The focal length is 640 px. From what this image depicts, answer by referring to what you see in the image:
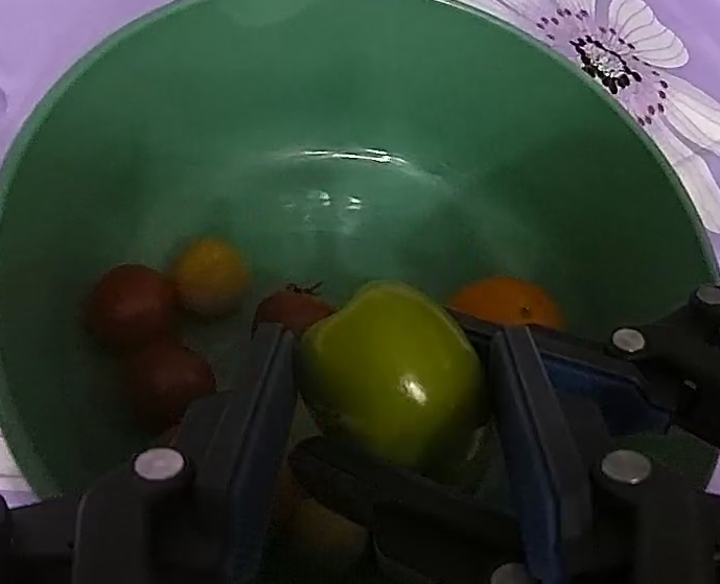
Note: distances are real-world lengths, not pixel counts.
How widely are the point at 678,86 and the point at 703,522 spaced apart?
380 millimetres

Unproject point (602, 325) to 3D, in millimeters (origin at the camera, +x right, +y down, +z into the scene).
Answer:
(87, 14, 220)

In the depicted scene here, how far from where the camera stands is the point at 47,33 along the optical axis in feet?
0.795

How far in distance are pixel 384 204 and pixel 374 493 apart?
156 mm

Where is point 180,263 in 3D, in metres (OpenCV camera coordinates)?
(-0.058, -0.008, 0.202)

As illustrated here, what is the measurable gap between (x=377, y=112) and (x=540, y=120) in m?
0.061

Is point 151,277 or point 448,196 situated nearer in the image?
point 151,277

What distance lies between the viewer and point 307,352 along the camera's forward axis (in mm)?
118

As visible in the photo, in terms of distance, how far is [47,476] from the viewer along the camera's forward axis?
0.114 meters

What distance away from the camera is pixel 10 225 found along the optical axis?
0.456ft

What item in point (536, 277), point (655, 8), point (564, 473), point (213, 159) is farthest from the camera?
point (655, 8)

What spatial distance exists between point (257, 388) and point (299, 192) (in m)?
0.144

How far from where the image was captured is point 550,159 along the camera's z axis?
0.738 ft

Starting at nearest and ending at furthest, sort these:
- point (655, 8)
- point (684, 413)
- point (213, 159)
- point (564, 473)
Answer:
point (564, 473) → point (684, 413) → point (213, 159) → point (655, 8)

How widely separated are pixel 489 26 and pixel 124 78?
12.3 centimetres

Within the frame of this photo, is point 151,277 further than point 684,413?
Yes

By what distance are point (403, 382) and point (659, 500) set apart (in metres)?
0.049

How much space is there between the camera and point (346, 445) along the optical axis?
0.112 metres

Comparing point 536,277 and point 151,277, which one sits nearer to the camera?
point 151,277

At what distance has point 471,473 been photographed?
0.402 ft

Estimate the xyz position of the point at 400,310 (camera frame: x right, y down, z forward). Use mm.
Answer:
(7, 3, 116)

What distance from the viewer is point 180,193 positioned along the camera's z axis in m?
0.215

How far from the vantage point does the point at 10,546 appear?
2.80 inches
